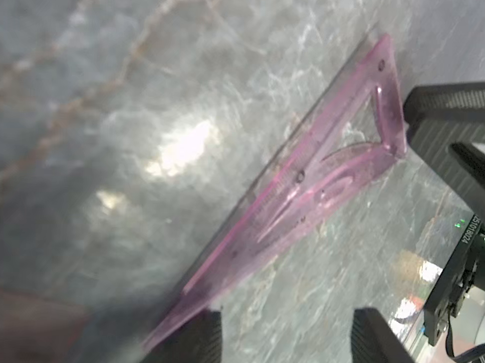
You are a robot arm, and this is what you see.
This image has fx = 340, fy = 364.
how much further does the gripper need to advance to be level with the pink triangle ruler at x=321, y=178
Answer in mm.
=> 39 mm
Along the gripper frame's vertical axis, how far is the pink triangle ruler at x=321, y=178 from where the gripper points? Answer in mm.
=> up by 21 mm
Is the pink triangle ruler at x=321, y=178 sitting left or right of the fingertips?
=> right
